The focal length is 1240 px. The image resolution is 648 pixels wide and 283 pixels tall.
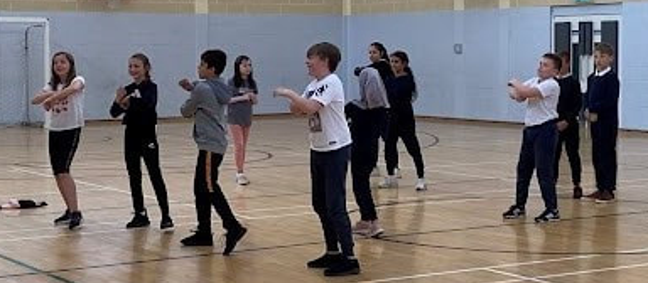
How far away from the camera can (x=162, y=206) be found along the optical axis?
1098 cm

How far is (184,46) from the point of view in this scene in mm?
28909

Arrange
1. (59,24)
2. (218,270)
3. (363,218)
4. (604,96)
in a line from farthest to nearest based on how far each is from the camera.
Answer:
(59,24)
(604,96)
(363,218)
(218,270)

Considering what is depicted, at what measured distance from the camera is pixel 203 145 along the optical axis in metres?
9.77

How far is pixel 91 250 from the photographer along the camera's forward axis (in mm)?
9953

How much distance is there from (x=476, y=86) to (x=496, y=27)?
149cm

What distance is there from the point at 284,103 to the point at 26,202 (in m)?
18.5

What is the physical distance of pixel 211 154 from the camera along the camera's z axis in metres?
9.73

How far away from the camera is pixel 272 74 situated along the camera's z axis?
30248 mm

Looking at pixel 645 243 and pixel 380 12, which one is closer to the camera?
pixel 645 243

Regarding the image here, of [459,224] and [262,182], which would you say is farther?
[262,182]

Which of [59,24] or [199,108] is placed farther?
[59,24]

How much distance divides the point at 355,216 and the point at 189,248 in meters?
2.39

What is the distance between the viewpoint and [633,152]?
19453mm

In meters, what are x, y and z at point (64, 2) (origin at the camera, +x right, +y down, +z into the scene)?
(-5.67, -3.06, 27.52)

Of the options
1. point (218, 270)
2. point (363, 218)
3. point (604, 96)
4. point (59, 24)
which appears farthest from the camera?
point (59, 24)

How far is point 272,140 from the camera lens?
22624mm

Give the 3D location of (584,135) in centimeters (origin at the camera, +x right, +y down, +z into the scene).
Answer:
(386, -8, 1828)

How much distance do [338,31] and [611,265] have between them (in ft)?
74.4

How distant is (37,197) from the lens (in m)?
13.6

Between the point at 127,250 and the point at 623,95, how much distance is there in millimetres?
16159

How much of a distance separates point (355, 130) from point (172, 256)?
2.32 metres

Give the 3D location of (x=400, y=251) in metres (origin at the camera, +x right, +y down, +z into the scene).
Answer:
(0.60, 0.86, 9.73)
